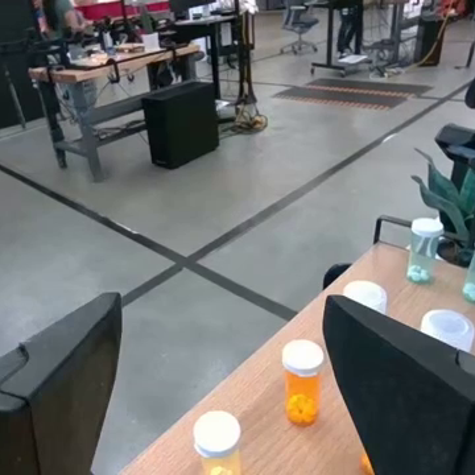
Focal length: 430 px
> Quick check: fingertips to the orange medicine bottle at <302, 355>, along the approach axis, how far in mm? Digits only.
142
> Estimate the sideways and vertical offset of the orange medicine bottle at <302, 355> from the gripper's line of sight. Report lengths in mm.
62 right, then 111 down
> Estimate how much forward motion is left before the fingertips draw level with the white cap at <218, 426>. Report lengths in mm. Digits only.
95
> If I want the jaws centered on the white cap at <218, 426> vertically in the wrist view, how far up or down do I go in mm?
126 down
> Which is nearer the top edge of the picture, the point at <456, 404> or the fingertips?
the fingertips
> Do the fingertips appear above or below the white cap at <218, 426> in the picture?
above
